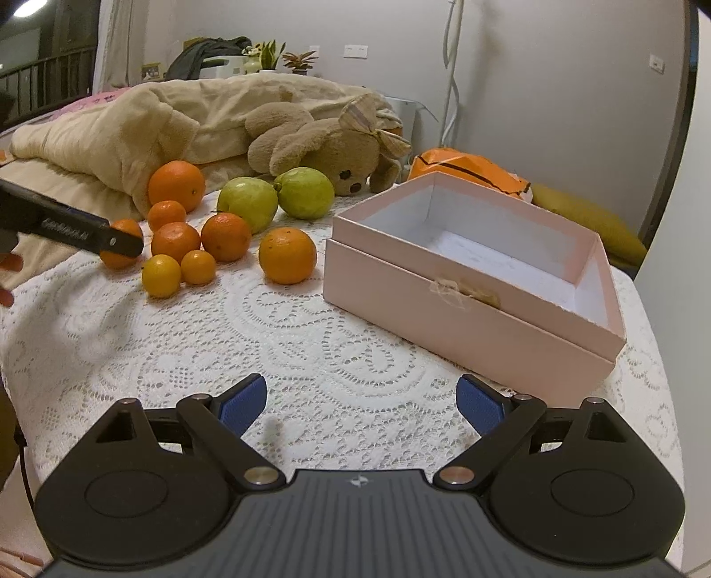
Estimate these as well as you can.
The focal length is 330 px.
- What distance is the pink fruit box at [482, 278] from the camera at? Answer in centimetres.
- It's roughly 17.1 centimetres from the lens.
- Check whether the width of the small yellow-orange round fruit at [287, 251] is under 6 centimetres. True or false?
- True.
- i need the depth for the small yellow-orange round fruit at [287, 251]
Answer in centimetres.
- Somewhere near 23.9 centimetres.
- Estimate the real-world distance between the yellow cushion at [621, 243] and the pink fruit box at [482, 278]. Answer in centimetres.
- Looks like 145.7 centimetres.
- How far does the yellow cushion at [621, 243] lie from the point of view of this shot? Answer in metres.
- It's 1.115 metres away.
